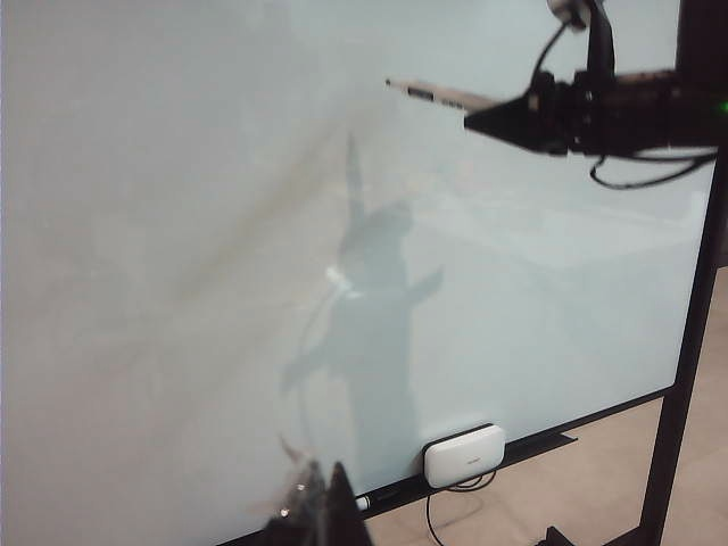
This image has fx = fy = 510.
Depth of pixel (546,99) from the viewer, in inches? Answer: 14.5 in
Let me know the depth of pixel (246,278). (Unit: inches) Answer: 21.2 in
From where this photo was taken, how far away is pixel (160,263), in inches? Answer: 19.6 in
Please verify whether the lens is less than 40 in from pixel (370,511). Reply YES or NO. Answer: YES
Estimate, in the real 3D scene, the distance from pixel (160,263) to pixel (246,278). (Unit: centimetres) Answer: 8.4 cm
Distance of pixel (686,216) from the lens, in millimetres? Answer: 831 mm
